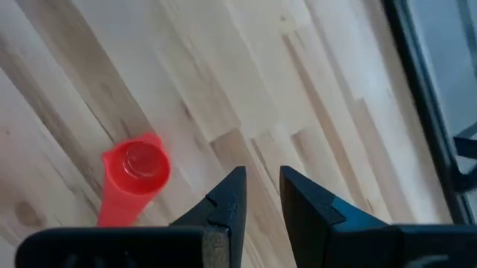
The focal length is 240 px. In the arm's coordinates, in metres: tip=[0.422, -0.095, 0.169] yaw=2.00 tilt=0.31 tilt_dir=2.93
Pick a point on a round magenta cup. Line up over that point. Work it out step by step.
Round magenta cup: pixel (135, 174)
Going straight down, the gripper lands at: (223, 133)
Error right in the image ≈ -0.096 m
Error up in the image ≈ -0.042 m
Image right, in the arm's axes = (cos(yaw), sin(yaw)) = (cos(2.00), sin(2.00)) = (-0.416, 0.909)
Image up, in the arm's axes = (-sin(yaw), cos(yaw)) = (-0.909, -0.416)
Move = error right × image right + error up × image up = -0.096 × (-0.416, 0.909) + (-0.042) × (-0.909, -0.416) = (0.078, -0.070) m
New position = tip + move = (0.422, -0.095) + (0.078, -0.070) = (0.500, -0.165) m
Length of the move = √(0.078² + (-0.070)²) = 0.105 m
Lined up before moving (within 0.02 m)? 0.105 ≥ 0.02, so no
